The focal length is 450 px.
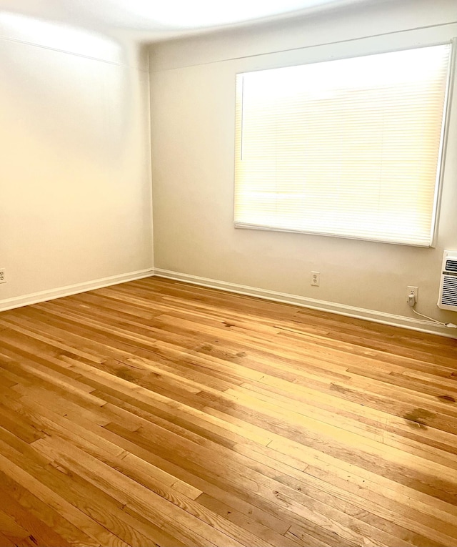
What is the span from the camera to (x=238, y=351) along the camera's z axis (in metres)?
3.33

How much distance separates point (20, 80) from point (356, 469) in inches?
161

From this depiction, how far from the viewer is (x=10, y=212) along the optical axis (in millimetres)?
4098

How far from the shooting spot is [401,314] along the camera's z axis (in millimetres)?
3867

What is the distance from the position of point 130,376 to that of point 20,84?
288 centimetres

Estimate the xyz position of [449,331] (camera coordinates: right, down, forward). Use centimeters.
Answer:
(179, 47, 365)

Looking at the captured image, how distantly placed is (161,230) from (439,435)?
3924 millimetres

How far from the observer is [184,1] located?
3701 mm

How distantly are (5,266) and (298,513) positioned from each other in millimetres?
3467

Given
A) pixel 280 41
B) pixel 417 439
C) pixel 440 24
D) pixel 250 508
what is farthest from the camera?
pixel 280 41

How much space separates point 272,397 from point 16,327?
2304mm

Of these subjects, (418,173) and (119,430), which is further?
(418,173)

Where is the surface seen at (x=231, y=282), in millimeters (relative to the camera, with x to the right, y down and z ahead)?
(35, 94, 4934)

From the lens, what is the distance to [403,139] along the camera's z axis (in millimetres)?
3617

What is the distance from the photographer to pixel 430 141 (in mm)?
3498

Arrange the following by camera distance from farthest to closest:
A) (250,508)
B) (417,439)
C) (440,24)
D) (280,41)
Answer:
1. (280,41)
2. (440,24)
3. (417,439)
4. (250,508)

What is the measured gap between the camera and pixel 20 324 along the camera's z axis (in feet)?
12.4

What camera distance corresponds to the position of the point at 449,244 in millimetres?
3543

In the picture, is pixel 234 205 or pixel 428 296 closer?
pixel 428 296

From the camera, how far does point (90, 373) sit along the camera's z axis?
9.57 ft

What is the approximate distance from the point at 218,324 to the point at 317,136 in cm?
191

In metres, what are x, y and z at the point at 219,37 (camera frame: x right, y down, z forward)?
(-0.09, -2.38, 4.54)

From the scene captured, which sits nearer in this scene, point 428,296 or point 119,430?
point 119,430
